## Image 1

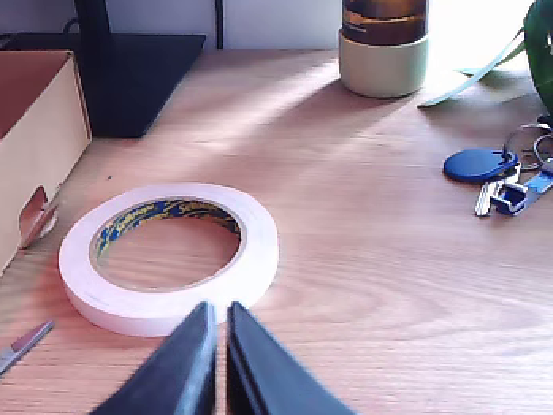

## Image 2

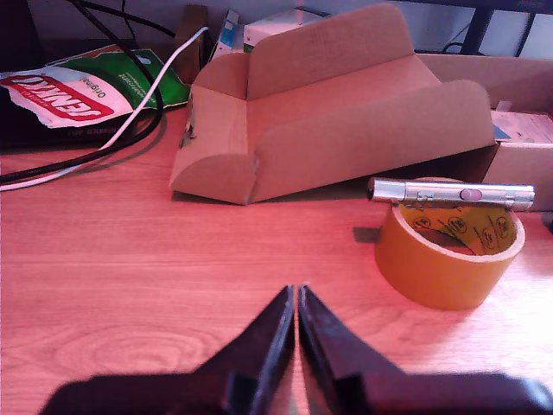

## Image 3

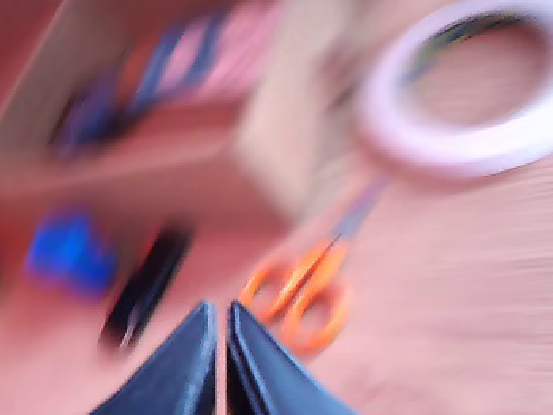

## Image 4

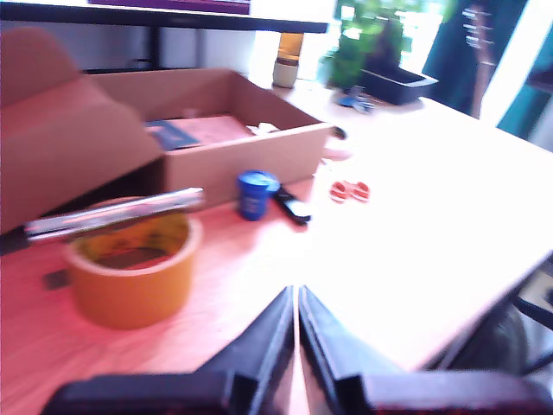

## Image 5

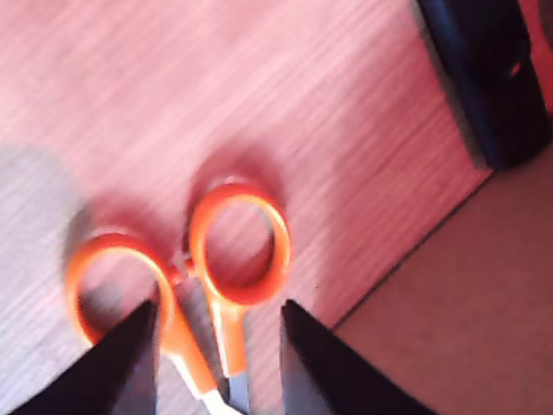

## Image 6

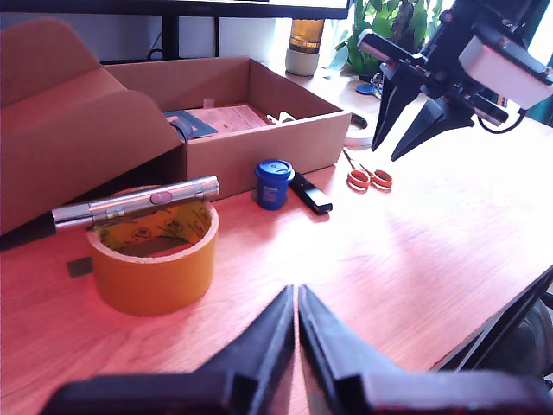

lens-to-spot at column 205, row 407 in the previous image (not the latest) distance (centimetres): 19.2
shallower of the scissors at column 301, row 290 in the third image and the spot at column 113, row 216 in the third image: scissors at column 301, row 290 in the third image
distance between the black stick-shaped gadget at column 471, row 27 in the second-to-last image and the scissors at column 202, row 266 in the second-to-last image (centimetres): 8.4
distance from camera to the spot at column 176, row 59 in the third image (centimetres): 51.5
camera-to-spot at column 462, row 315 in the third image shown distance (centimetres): 29.8
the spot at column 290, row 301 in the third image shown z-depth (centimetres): 33.8
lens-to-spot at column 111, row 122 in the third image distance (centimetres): 50.4
